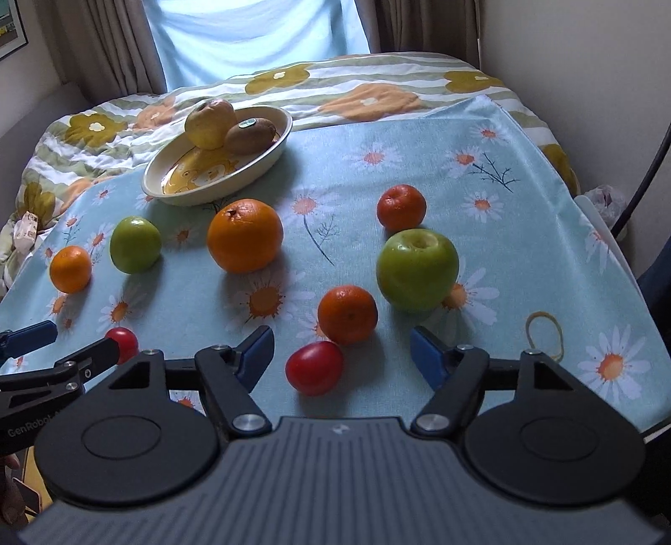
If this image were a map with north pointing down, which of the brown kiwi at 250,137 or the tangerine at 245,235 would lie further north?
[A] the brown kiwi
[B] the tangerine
[B] the tangerine
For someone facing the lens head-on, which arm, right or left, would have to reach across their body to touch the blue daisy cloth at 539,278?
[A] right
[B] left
[A] right
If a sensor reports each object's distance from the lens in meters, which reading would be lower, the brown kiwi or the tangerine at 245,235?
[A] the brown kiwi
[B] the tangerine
[B] the tangerine
